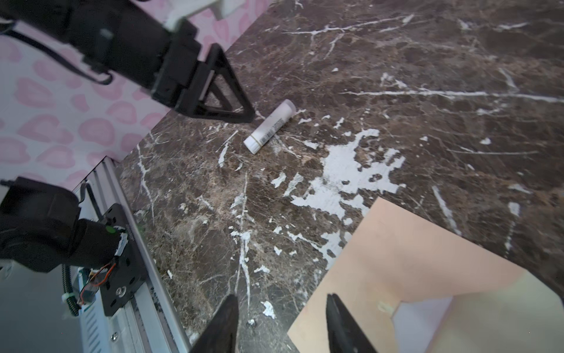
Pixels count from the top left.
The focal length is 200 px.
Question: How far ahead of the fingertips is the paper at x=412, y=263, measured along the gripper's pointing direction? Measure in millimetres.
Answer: 63 mm

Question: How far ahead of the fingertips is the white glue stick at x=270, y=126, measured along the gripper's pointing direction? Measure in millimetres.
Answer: 248 mm

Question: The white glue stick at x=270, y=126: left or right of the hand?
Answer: left

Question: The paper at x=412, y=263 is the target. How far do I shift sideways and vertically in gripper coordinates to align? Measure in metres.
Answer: 0.120 m to the right, 0.057 m down

